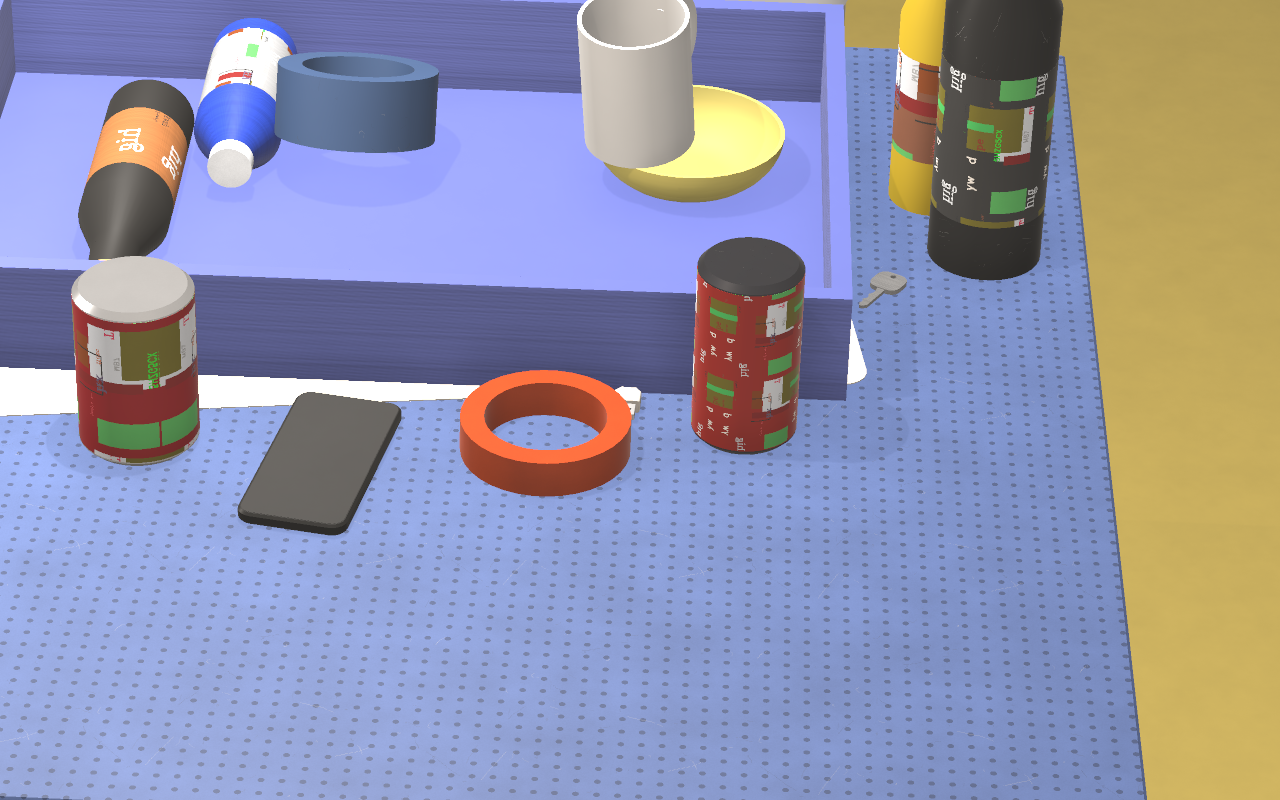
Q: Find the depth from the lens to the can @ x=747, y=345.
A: 2.46 m
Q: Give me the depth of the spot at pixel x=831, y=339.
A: 2.54 m
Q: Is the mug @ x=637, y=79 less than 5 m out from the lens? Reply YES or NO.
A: YES
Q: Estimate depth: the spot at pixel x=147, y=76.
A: 2.89 m
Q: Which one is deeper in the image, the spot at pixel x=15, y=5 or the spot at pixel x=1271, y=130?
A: The spot at pixel x=1271, y=130
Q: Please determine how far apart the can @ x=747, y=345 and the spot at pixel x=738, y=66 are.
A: 0.46 m
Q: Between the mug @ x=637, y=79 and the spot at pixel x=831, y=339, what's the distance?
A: 0.25 m
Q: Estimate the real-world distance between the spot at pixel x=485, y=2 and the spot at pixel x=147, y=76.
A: 0.25 m
